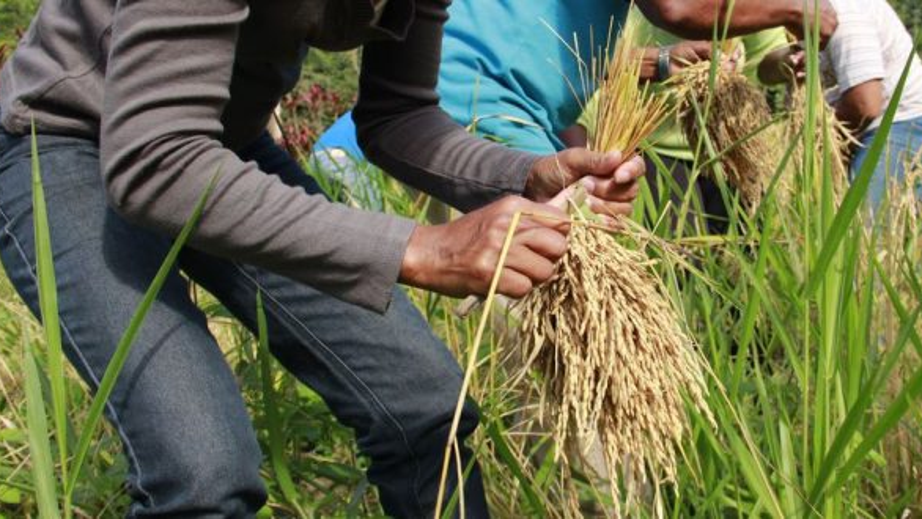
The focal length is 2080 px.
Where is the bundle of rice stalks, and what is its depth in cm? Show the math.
Location: (614, 326)
Endpoints: (617, 40), (617, 502)
Apparent size = 502 - 40 = 462 px
Real size ≈ 46.0 cm
Depth = focal length × real size / apparent size = 2080 × 46.0 / 462 = 207.1 cm
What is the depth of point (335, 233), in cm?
208.5
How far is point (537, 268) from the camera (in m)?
2.030
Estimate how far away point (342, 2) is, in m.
2.341
